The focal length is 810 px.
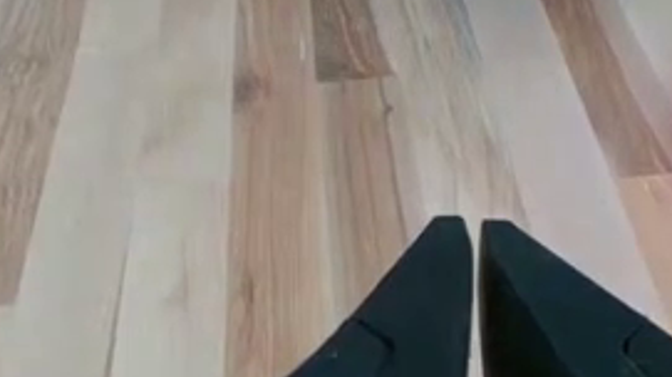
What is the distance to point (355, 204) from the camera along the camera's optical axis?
369mm

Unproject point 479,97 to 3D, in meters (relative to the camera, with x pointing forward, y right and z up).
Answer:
(0.406, 0.074, 0.046)

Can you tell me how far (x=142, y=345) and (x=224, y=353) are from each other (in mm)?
33

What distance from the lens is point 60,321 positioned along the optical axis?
1.126 feet

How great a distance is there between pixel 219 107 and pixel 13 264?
0.394ft

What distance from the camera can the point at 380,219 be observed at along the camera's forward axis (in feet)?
1.190

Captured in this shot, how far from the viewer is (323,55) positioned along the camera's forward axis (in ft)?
1.429

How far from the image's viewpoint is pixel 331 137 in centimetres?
39.6

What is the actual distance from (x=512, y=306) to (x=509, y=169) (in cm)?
29.8

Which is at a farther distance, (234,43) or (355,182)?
(234,43)

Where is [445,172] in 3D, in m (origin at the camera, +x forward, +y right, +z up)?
(0.376, 0.051, 0.008)

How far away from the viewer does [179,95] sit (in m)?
0.424

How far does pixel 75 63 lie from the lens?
1.463ft

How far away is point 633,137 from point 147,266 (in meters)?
0.232

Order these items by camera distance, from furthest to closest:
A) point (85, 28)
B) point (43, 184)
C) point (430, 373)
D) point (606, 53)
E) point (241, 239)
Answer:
1. point (85, 28)
2. point (606, 53)
3. point (43, 184)
4. point (241, 239)
5. point (430, 373)

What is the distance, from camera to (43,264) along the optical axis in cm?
36.2

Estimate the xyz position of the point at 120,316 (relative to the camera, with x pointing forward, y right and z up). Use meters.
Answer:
(0.342, -0.087, -0.051)

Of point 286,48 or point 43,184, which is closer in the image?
point 43,184

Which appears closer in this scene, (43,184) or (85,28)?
(43,184)

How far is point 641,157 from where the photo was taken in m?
0.372

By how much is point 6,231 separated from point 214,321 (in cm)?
11.0

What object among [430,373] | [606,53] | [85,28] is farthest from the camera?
[85,28]

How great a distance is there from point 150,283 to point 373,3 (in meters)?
0.209
